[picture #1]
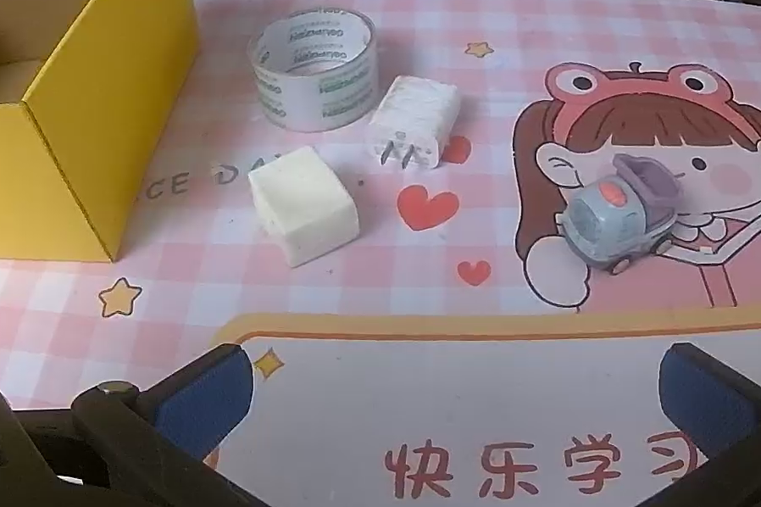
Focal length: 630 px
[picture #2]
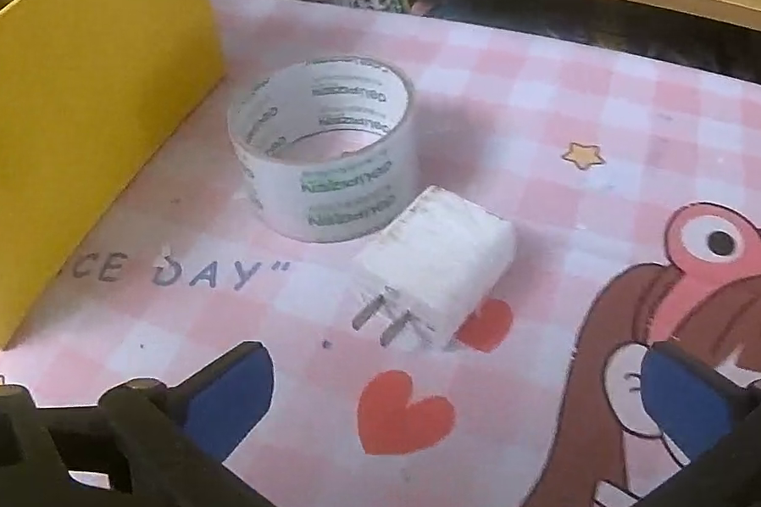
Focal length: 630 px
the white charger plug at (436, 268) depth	22.3 centimeters
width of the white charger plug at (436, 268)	5.6 centimeters
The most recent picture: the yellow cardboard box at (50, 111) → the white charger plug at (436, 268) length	17.9 centimeters
